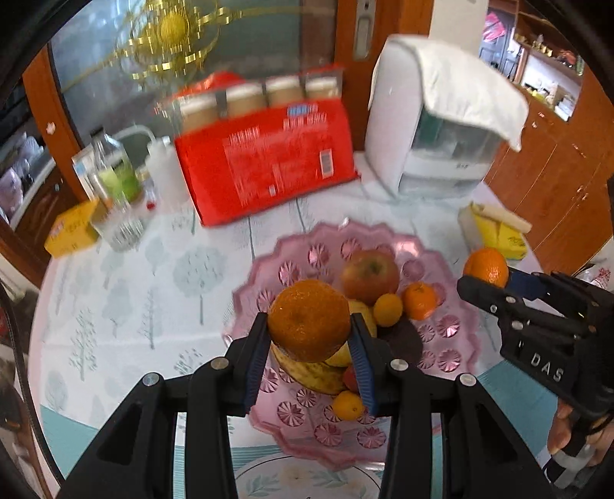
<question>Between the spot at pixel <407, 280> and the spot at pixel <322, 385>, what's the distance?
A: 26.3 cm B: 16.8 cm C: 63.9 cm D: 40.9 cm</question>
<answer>B</answer>
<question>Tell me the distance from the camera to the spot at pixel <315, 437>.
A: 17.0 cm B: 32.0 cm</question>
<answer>A</answer>
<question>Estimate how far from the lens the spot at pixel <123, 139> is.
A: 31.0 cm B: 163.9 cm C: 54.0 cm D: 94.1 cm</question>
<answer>A</answer>
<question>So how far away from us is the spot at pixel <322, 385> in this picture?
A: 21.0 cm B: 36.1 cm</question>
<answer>A</answer>
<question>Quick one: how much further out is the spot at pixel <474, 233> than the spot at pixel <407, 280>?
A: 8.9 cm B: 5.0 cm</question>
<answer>B</answer>
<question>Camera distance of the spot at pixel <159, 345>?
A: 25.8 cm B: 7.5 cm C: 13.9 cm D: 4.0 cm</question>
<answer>A</answer>
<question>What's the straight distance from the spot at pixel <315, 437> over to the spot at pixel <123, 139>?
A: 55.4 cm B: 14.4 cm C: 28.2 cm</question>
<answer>A</answer>
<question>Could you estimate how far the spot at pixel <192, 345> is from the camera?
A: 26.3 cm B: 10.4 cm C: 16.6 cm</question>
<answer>A</answer>
